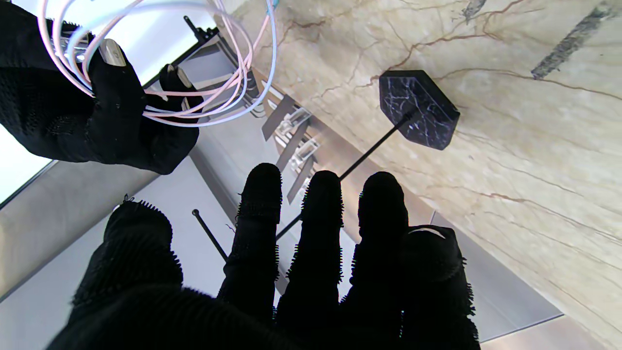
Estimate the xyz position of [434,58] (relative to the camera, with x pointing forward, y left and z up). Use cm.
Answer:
(21.4, -10.6, 10.2)

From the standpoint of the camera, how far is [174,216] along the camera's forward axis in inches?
25.76

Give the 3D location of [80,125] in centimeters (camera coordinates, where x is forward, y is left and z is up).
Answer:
(14.5, 12.3, 3.3)

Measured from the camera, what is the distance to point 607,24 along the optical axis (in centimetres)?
11.7

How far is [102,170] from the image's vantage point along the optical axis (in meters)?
0.814

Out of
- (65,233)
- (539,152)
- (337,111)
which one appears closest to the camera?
(539,152)

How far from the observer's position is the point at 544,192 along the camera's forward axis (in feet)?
0.719

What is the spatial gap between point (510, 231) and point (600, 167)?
0.155 meters

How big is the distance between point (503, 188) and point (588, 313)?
7.05 inches

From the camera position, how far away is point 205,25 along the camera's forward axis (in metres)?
0.836

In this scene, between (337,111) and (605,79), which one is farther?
(337,111)

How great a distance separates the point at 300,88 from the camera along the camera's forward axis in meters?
0.560

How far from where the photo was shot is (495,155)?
23.5 cm

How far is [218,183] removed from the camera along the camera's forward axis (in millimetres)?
663

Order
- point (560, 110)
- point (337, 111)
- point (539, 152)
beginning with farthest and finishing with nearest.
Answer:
point (337, 111) > point (539, 152) > point (560, 110)

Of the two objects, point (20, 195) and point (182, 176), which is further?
point (20, 195)

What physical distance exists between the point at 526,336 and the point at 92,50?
56.2 cm

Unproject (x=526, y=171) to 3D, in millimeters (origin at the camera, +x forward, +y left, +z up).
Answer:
(219, -186, 10)

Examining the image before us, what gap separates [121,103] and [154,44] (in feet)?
4.518

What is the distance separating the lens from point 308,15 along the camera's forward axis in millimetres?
324

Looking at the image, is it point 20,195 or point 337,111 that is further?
point 20,195

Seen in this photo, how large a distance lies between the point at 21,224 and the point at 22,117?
0.978 meters

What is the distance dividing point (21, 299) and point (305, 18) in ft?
3.099
